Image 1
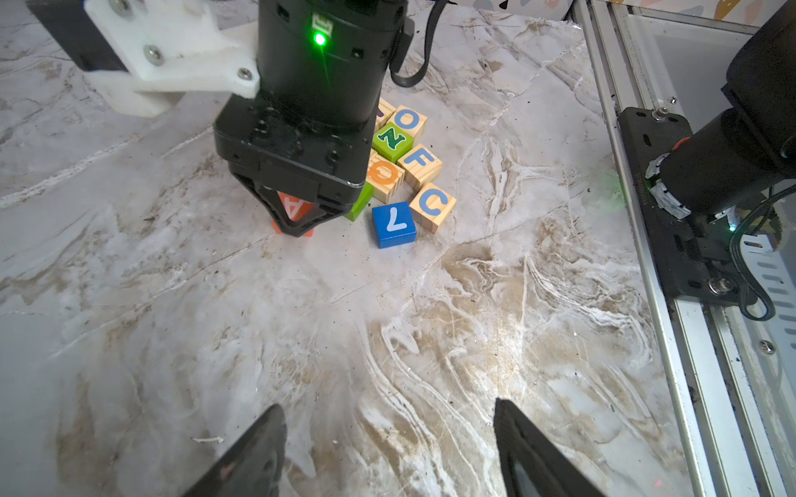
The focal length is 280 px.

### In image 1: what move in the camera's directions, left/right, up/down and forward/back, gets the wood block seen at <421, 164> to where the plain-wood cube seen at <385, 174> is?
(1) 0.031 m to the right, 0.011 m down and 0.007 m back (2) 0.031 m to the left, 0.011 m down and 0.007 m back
2

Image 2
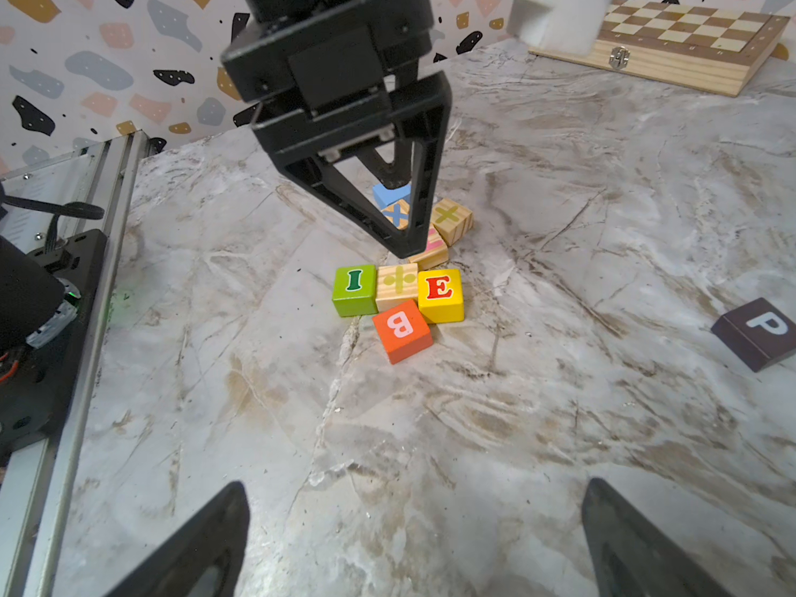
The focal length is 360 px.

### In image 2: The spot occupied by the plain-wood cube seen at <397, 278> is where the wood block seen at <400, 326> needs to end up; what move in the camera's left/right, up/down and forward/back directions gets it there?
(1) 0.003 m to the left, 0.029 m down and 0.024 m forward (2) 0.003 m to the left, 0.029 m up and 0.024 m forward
2

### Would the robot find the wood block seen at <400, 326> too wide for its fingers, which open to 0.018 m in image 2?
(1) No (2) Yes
2

